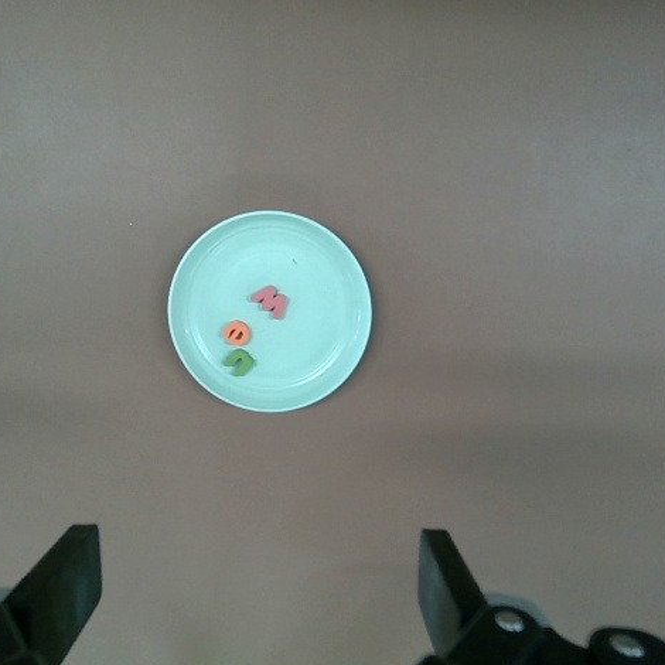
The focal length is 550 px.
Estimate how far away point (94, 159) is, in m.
0.532
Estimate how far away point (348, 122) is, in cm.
52.1
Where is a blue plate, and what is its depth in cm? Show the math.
Location: (304, 353)
Opposite edges: (169, 311), (371, 311)
Apparent size = 371 − 169 = 202 px
Actual size ≈ 19.8 cm
Depth = focal length × actual size ÷ apparent size = 550 × 19.8 ÷ 202 = 53.9 cm
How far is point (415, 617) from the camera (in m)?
0.626
